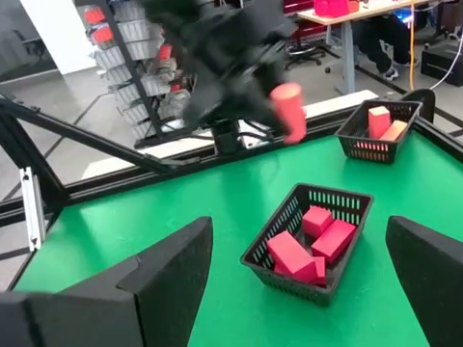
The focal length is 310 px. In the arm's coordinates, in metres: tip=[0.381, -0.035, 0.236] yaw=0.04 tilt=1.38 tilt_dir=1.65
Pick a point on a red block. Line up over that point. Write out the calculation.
Red block: pixel (329, 246)
Where the gripper would land: below the picture
Offset right in the picture ≈ 0.017 m
Offset up in the picture ≈ 0.199 m
Picture right, in the arm's axes = (cos(yaw), sin(yaw)) = (cos(0.04), sin(0.04)) = (0.999, 0.040)
Picture up, in the arm's axes = (-sin(yaw), cos(yaw)) = (-0.040, 0.999)
Move = offset right × picture right + offset up × picture up = 0.017 × (0.999, 0.040) + 0.199 × (-0.040, 0.999) = (0.009, 0.199) m
Goal = tip + move = (0.381, -0.035) + (0.009, 0.199) = (0.390, 0.164) m
Length of the move = √(0.009² + 0.199²) = 0.199 m
Already lined up (within 0.02 m)? 0.199 ≥ 0.02, so no
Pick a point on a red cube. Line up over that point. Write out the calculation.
Red cube: pixel (290, 255)
Where the gripper would land: below the picture
Offset right in the picture ≈ -0.028 m
Offset up in the picture ≈ 0.165 m
Picture right, in the arm's axes = (cos(yaw), sin(yaw)) = (cos(0.04), sin(0.04)) = (0.999, 0.040)
Picture up, in the arm's axes = (-sin(yaw), cos(yaw)) = (-0.040, 0.999)
Move = offset right × picture right + offset up × picture up = -0.028 × (0.999, 0.040) + 0.165 × (-0.040, 0.999) = (-0.035, 0.164) m
Goal = tip + move = (0.381, -0.035) + (-0.035, 0.164) = (0.346, 0.129) m
Length of the move = √((-0.035)² + 0.164²) = 0.168 m
Already lined up (within 0.02 m)? 0.168 ≥ 0.02, so no
